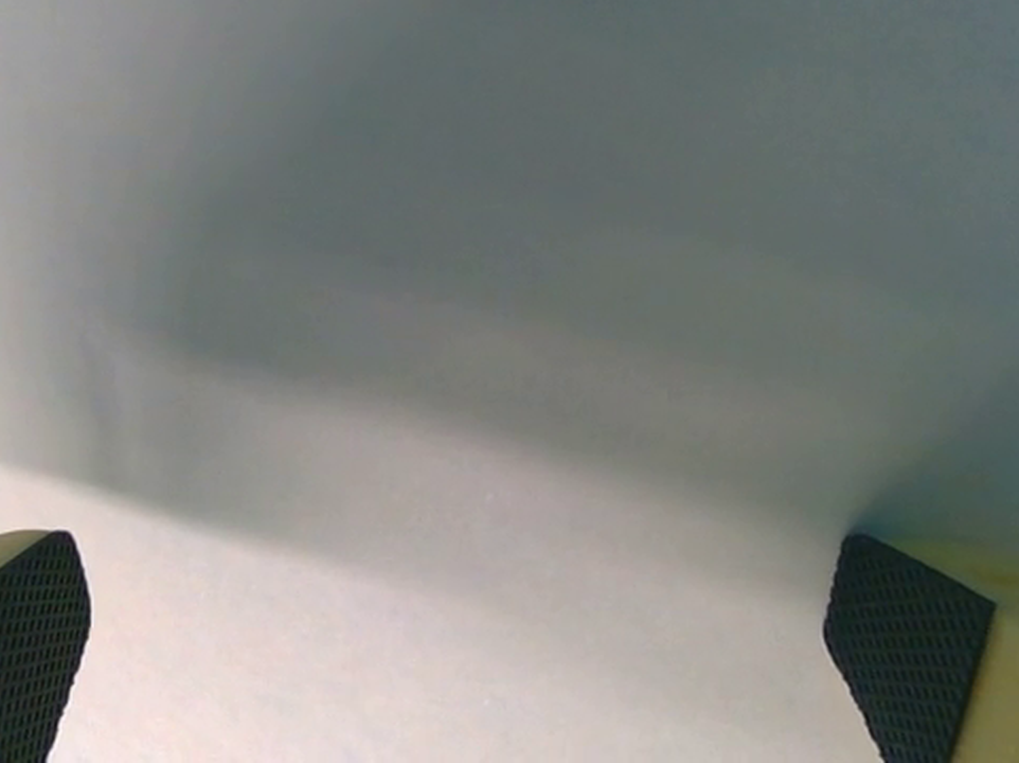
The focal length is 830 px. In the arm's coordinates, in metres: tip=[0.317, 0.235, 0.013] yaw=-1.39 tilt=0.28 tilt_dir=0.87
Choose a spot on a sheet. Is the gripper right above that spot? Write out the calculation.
Sheet: at (469, 170)
Going straight down, the gripper lands at: (470, 543)
Gap right in the picture ≈ 0.000 m
Gap up in the picture ≈ 0.045 m
Picture right, in the arm's axes = (cos(yaw), sin(yaw)) = (cos(-1.39), sin(-1.39)) = (0.180, -0.984)
Picture up, in the arm's axes = (-sin(yaw), cos(yaw)) = (0.984, 0.180)
Move = gap right * picture right + gap up * picture up = 0.000 * (0.180, -0.984) + 0.045 * (0.984, 0.180) = (0.044, 0.008) m
New position = tip + move = (0.317, 0.235) + (0.044, 0.008) = (0.361, 0.243) m
Distance to move = sqrt(0.044^2 + 0.008^2) = 0.045 m
Lined up (within 0.02 m)? 0.045 >= 0.02, so no
